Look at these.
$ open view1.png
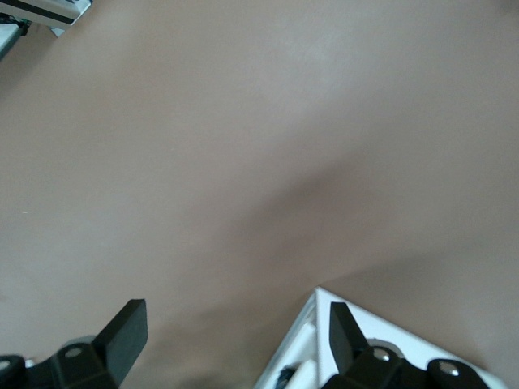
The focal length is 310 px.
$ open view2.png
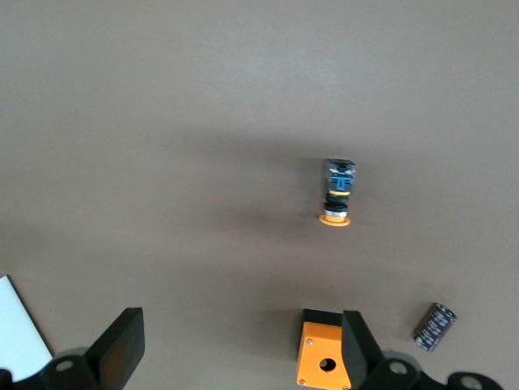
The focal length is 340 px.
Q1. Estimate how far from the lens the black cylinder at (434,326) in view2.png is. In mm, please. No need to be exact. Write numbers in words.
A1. four hundred fifty-seven millimetres

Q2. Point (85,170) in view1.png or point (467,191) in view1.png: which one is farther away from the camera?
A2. point (85,170) in view1.png

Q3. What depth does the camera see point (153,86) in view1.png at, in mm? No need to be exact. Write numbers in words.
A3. four hundred seventy-seven millimetres

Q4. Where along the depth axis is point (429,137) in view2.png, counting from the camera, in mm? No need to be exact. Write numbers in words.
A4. four hundred fifteen millimetres

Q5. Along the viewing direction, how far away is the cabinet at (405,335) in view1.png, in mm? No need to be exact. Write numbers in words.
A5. five hundred fourteen millimetres

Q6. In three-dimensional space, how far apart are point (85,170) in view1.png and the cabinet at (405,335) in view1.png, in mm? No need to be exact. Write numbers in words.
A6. six hundred seven millimetres

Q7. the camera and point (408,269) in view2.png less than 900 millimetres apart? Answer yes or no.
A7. yes

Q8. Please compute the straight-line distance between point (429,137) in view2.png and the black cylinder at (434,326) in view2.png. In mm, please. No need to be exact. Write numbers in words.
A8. two hundred fifty-six millimetres

